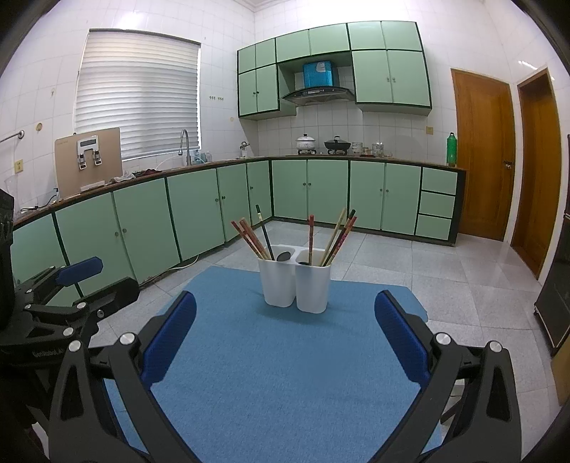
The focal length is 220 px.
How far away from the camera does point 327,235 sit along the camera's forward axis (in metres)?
2.15

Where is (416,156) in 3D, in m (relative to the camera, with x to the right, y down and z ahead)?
(1.465, -0.864, 2.032)

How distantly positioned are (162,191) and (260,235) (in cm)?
110.7

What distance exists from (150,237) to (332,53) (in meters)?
2.43

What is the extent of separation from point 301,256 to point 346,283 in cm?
17.4

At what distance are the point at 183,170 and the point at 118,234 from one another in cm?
67.4

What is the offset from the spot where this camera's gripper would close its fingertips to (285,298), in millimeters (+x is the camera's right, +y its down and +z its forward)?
(-2, 106, 330)

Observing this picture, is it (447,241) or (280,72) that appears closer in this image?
(447,241)

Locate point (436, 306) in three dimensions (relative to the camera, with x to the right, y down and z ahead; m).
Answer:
(0.913, 0.443, 1.037)

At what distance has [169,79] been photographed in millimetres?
1561

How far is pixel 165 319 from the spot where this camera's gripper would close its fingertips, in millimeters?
73

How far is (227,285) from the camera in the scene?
552 millimetres

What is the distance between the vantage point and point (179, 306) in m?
0.09

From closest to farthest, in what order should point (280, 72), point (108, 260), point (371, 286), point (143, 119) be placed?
point (371, 286) → point (108, 260) → point (143, 119) → point (280, 72)

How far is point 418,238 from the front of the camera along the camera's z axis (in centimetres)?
187.6

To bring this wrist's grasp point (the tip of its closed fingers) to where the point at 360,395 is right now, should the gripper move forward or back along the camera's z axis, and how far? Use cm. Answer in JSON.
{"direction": "forward", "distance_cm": 12.0}

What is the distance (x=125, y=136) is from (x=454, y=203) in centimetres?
302.3

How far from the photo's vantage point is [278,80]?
2110 millimetres

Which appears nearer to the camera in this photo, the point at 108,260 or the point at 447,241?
the point at 108,260

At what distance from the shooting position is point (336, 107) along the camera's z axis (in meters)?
2.29

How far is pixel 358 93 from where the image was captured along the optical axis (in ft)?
5.75

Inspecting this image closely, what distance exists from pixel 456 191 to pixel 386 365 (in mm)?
1951

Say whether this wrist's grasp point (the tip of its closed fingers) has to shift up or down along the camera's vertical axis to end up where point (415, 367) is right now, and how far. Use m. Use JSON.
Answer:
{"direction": "down", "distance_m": 0.020}

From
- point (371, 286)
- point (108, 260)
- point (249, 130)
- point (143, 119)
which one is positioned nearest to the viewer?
point (371, 286)

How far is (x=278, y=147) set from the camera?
285.9cm

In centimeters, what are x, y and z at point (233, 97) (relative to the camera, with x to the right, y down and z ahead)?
(-67.8, -174.1, 235.8)
